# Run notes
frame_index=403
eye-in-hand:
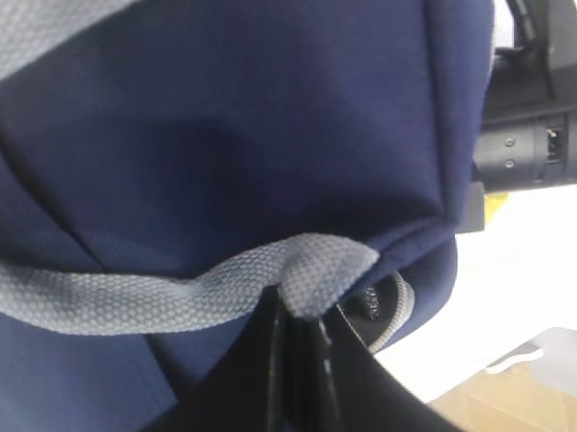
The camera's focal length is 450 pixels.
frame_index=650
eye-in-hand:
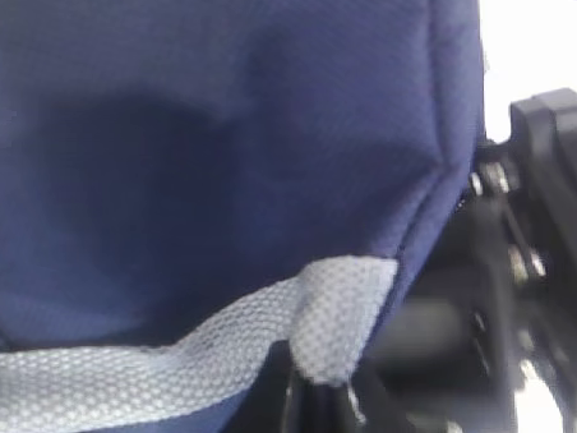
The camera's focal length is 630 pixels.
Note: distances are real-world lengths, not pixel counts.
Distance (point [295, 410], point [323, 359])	1.3 centimeters
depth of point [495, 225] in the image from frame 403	40.2 centimeters
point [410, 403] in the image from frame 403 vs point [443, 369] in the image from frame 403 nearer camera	point [410, 403] in the image from frame 403
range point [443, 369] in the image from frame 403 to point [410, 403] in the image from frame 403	34.8 centimeters
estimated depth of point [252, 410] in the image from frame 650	9.0 centimeters
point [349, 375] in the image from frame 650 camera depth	10.0 centimeters
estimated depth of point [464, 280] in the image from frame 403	38.8 centimeters
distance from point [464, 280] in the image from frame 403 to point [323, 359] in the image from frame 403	33.9 centimeters
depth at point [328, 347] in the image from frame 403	8.7 centimeters
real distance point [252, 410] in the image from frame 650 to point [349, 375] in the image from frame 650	1.8 centimeters
